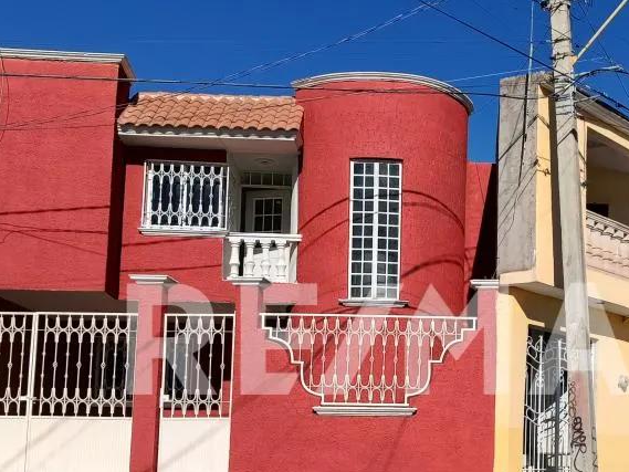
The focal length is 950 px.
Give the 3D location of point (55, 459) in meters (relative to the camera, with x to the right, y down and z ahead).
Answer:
(-3.24, 2.83, 12.29)

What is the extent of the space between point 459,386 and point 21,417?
556 cm

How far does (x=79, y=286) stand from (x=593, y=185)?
8.46 metres

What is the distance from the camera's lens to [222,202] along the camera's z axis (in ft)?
51.9

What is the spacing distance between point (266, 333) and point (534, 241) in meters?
3.56

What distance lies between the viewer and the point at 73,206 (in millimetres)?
15371

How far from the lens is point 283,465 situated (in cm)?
1129

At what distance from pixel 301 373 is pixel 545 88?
4.87 metres

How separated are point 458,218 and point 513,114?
2.30 m

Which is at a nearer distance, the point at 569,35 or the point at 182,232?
the point at 569,35

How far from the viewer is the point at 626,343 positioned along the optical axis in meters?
14.1

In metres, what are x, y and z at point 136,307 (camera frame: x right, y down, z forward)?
(-2.26, 0.94, 12.58)

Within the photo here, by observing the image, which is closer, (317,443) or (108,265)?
(317,443)

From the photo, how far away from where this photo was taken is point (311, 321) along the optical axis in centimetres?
1175

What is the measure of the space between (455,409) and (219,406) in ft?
9.79

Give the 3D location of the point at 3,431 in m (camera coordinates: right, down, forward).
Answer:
(-3.90, 2.50, 12.46)

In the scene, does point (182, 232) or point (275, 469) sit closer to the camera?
point (275, 469)

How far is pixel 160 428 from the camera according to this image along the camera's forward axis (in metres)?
12.0

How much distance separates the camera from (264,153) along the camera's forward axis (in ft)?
50.8

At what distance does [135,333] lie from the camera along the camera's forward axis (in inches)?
487

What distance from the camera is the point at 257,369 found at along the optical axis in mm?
11459
